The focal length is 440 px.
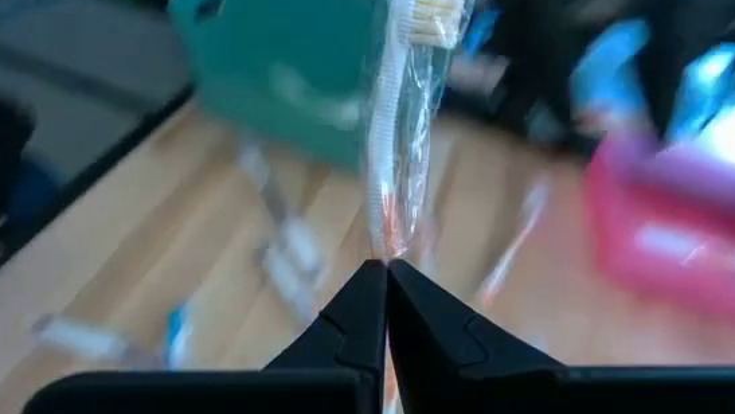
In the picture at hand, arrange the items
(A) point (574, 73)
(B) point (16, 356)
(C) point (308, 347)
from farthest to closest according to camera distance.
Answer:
1. (B) point (16, 356)
2. (A) point (574, 73)
3. (C) point (308, 347)

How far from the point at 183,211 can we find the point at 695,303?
0.50 m

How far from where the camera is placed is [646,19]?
210mm

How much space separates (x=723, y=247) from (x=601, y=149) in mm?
168

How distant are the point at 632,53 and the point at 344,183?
29.2 centimetres

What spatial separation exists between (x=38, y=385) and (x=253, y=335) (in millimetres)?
141

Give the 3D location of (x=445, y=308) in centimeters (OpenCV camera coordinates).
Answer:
(1.4, 1.8, 7.8)

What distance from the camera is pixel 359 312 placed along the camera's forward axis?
0.248 ft

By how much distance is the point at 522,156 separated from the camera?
0.56 metres

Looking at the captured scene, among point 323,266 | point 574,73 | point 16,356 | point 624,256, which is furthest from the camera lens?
point 624,256

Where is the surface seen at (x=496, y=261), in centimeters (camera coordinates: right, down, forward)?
(12.5, 5.3, 43.1)

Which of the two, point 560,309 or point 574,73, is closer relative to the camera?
point 574,73

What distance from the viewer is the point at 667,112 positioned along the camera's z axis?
19.0 centimetres

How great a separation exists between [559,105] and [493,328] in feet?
0.50

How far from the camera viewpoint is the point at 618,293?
43.6 cm

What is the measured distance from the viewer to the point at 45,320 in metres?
0.30

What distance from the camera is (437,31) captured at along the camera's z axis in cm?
12.7

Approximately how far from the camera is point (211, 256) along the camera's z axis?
1.208 feet

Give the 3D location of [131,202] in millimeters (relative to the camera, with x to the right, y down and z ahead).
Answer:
(-215, -4, 388)

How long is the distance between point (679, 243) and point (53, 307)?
1.983 ft

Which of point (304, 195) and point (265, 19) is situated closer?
point (304, 195)

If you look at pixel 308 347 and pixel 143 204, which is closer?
pixel 308 347

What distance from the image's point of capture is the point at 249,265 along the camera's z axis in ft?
1.21
